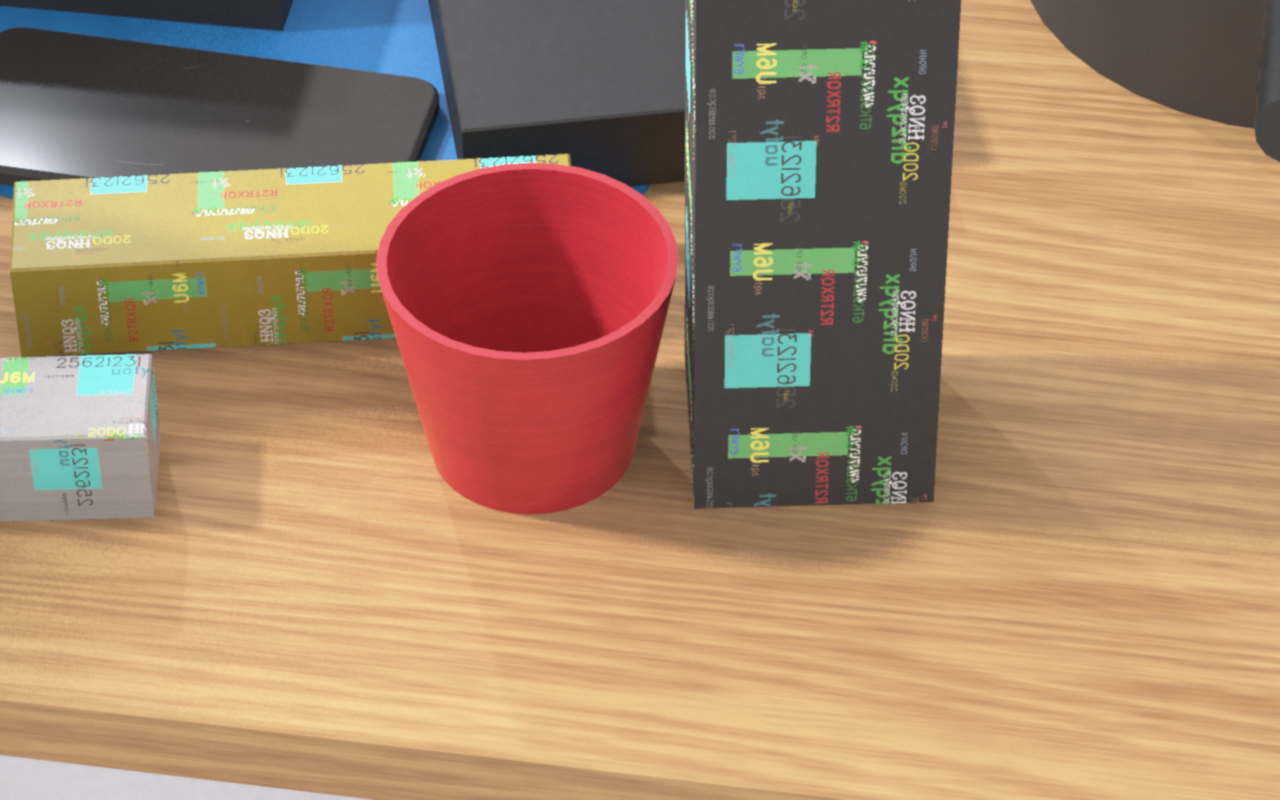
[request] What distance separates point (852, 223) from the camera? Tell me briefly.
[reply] Estimated at 126 centimeters.
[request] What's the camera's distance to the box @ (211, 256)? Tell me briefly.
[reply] Somewhere near 137 centimeters.
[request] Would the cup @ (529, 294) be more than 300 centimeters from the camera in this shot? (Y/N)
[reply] N
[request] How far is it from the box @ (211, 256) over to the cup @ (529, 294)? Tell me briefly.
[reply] About 10 centimeters, straight-line.
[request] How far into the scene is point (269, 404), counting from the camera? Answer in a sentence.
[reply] The camera is 138 centimeters from point (269, 404).
